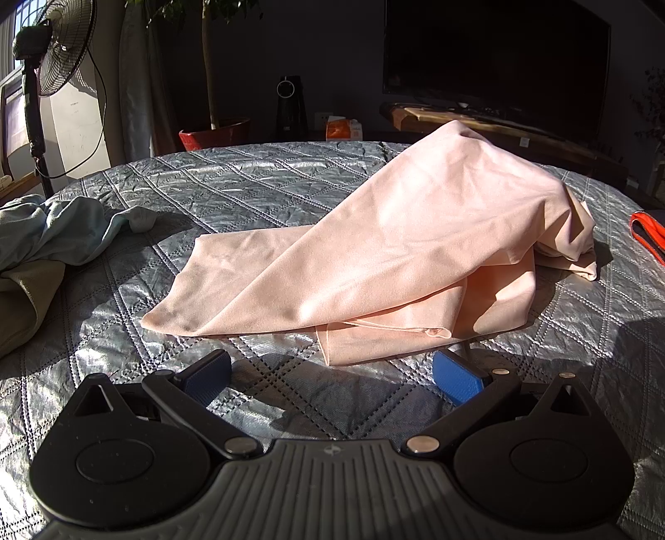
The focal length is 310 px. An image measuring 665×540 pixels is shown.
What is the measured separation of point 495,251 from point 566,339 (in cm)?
8.4

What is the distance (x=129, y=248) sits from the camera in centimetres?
24.2

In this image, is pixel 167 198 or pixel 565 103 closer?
pixel 167 198

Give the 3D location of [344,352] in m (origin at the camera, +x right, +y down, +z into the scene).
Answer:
(0.007, 0.035, 0.155)

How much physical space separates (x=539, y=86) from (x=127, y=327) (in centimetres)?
139.9

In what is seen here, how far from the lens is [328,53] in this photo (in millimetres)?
936

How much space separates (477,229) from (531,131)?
3.715ft

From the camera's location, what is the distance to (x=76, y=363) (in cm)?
14.1

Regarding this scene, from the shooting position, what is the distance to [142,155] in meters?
0.891

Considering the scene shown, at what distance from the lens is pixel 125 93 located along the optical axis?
755 mm

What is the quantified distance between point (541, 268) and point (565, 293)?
0.033 m

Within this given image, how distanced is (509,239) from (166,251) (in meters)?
0.254

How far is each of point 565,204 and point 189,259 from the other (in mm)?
264

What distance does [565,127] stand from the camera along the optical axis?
2.995 feet

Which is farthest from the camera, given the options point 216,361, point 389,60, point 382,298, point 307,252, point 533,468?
point 389,60

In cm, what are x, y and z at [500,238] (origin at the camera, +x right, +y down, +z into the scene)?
(9.4, -2.5, 15.3)

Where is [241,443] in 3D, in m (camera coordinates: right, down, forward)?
(-0.020, 0.036, 0.061)

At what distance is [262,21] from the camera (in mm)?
839

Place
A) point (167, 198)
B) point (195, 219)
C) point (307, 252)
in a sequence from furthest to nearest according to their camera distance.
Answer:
point (167, 198) > point (195, 219) > point (307, 252)

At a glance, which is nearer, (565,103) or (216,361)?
(216,361)

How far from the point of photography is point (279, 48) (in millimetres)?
907

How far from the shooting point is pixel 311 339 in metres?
0.165

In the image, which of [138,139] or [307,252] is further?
[138,139]
